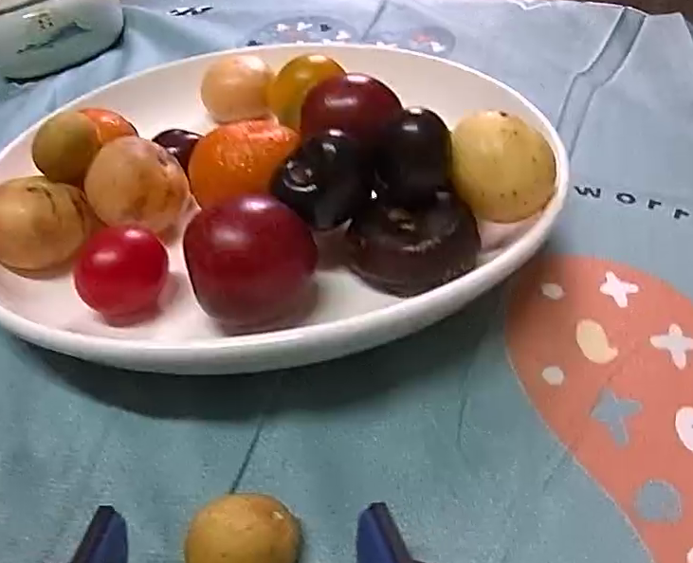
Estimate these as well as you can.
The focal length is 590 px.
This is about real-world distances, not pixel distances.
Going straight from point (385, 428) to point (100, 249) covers 0.10 m.
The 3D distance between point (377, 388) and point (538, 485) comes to 0.06 m.
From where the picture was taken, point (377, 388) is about 0.17 m away.
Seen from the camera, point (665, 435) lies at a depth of 0.15 m.
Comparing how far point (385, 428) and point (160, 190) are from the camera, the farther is point (160, 190).
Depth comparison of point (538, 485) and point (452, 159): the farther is point (452, 159).
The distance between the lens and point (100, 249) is 0.18 m.
